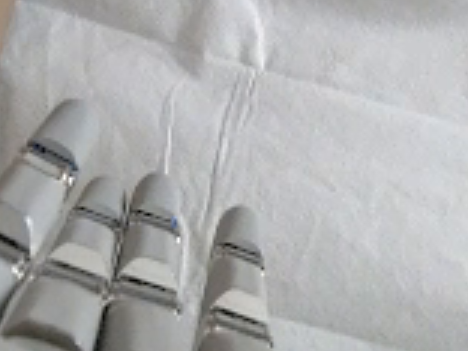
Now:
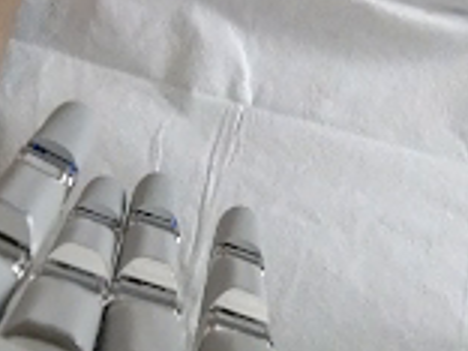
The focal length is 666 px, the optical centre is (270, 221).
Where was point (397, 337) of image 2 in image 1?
[411, 306]
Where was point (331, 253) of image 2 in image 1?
[345, 220]
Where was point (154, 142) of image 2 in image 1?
[166, 106]
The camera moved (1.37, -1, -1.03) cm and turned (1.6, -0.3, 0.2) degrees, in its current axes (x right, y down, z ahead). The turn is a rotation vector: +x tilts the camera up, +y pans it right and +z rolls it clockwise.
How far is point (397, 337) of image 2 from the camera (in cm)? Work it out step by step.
Same point in image 1: (411, 306)
Lens distortion: small, but non-square pixels can throw off triangulation
Depth ≈ 56.3 cm
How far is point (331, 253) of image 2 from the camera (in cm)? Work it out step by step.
Same point in image 1: (345, 220)
Lens distortion: small
Corrected for the turn = (345, 220) rotated by (-1.6, 0.3, -0.2) degrees = (349, 238)
Shift in x = 349 - 331 = 18 px
Pixels from centre = 349 - 270 = 79 px
Depth = (focal length · move right - pixels from centre · move ahead) / shift = (666 · 1.37 - 79 · (-1.03)) / 18 = (912.42 - (-81.37)) / 18 = 993.79 / 18 = 55.2 cm
